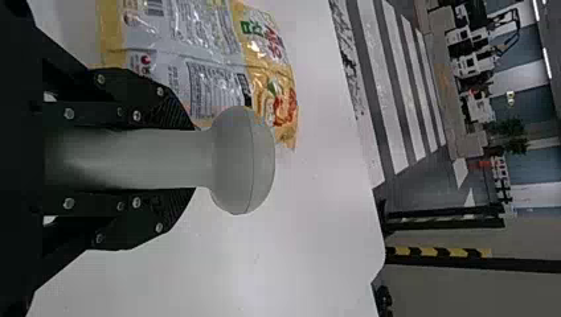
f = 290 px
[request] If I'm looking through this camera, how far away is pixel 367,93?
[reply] 282.7 cm or so.
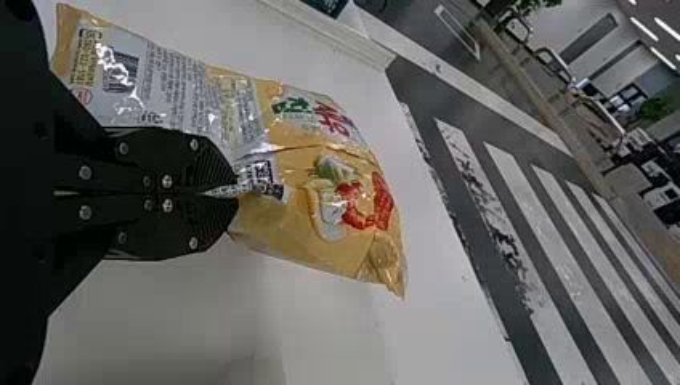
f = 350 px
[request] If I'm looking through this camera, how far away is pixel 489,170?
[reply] 300.9 cm or so.
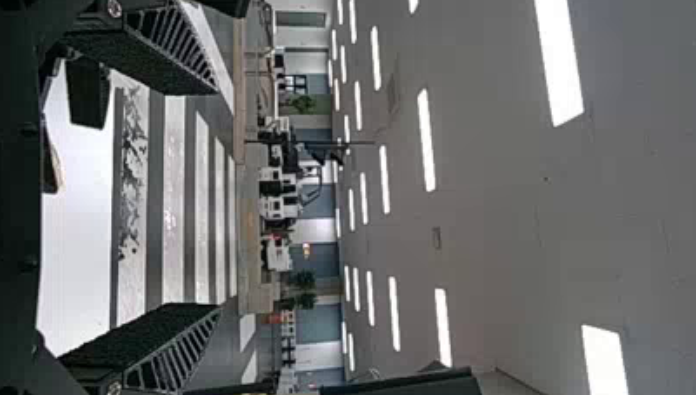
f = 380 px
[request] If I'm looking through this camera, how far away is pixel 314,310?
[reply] 1316.6 cm or so.
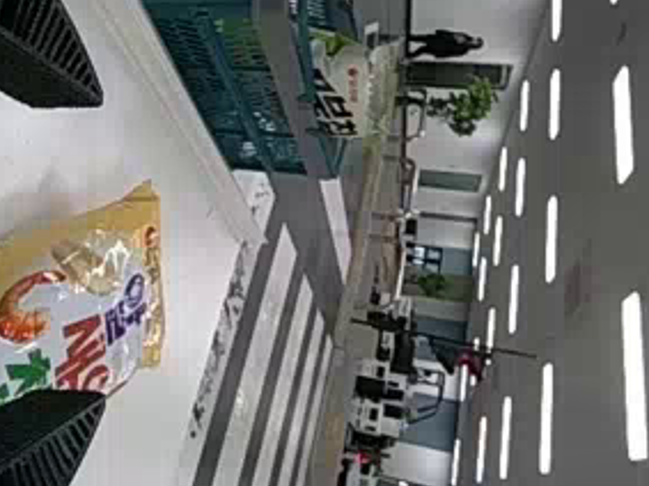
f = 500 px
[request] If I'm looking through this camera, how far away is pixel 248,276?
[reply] 308.9 cm or so.
